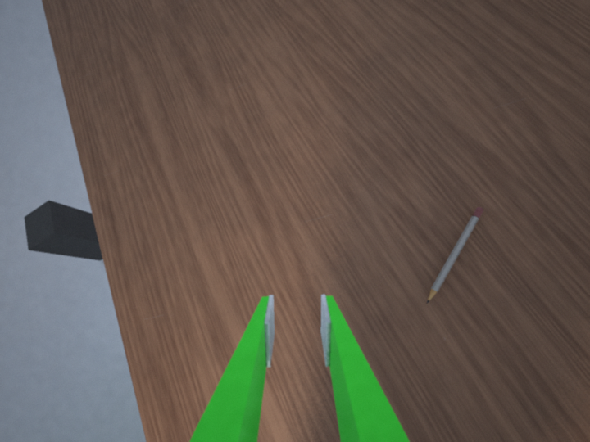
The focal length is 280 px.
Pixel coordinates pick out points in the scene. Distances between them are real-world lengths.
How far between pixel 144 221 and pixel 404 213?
0.428 metres

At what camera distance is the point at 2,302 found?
6.023ft

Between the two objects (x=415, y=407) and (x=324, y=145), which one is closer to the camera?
(x=415, y=407)

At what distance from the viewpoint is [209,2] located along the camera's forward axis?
607 mm

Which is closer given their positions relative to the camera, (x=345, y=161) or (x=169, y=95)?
(x=345, y=161)

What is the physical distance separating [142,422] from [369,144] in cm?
51.8

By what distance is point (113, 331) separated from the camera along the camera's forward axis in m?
1.548

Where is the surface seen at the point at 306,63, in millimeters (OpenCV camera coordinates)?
(21, -274, 492)

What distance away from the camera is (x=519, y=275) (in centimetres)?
32.6

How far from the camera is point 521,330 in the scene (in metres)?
0.312

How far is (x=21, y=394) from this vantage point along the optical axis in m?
1.604

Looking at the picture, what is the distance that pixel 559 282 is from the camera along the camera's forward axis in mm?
315

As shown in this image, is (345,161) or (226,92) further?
(226,92)

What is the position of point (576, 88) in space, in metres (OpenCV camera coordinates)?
(0.361, -0.170, 0.363)

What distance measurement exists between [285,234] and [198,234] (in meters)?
0.148

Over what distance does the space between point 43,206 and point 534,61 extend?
1.877 m

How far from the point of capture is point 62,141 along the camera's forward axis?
82.81 inches
